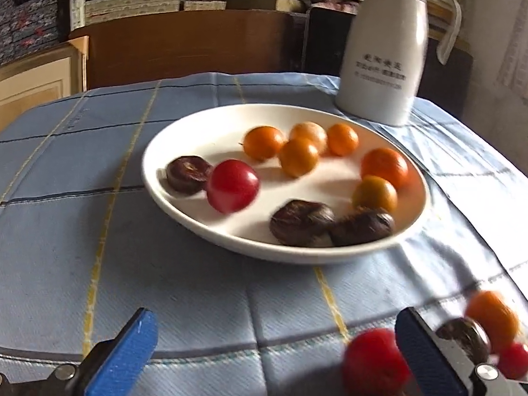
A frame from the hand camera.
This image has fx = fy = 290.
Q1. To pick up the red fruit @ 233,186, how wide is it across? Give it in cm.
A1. 4.0

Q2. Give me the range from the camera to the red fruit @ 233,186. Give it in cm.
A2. 20.0

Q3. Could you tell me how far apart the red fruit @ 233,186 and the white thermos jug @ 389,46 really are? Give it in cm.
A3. 36.5

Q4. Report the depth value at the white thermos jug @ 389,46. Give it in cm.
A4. 36.2

